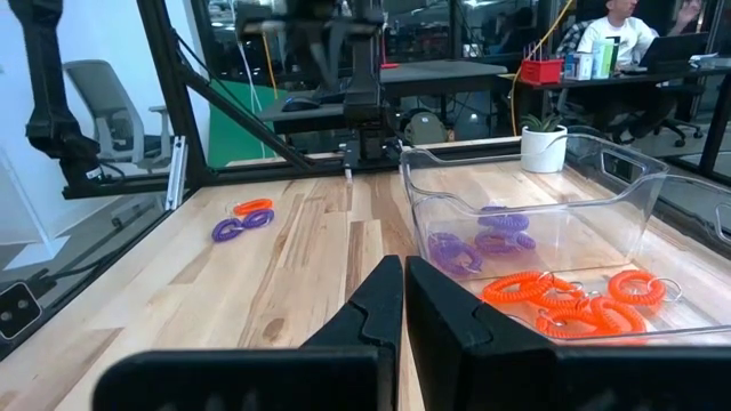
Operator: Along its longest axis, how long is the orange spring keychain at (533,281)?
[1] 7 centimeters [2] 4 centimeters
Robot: 1
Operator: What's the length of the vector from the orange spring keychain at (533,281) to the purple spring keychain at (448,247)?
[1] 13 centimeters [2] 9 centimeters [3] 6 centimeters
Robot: 2
